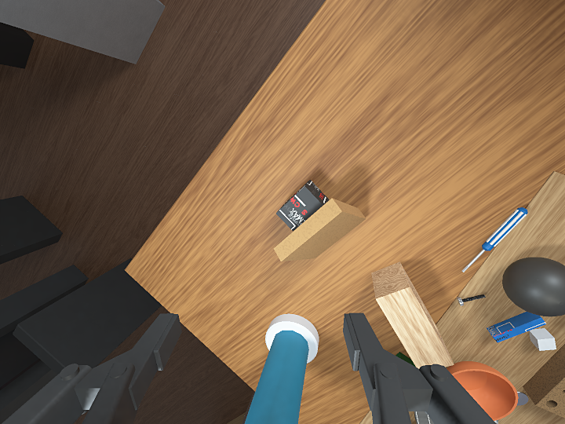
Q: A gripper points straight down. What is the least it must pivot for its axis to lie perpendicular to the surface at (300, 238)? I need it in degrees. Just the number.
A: 29
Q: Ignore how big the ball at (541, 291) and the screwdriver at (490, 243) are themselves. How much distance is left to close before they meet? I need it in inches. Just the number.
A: 1.0
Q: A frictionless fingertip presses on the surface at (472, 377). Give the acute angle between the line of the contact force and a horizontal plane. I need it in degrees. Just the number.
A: 90
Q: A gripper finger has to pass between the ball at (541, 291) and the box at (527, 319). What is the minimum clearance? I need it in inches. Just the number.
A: 1.0
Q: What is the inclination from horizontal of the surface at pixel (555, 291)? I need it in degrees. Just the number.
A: 23
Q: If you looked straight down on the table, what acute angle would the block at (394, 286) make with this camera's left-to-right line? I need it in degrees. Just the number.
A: 57
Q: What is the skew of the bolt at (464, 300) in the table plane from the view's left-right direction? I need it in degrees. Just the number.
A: 27
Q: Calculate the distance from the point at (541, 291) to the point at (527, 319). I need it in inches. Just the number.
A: 3.5
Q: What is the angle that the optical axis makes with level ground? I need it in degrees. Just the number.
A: 68
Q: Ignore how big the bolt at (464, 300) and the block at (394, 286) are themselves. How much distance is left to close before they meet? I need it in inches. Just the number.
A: 1.6
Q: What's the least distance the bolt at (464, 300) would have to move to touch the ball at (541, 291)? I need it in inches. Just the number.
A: 1.0
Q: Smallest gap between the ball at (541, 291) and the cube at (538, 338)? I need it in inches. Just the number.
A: 2.3
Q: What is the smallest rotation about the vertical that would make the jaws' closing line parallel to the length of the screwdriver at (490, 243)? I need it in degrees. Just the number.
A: 61
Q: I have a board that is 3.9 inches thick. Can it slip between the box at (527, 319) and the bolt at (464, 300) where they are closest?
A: no
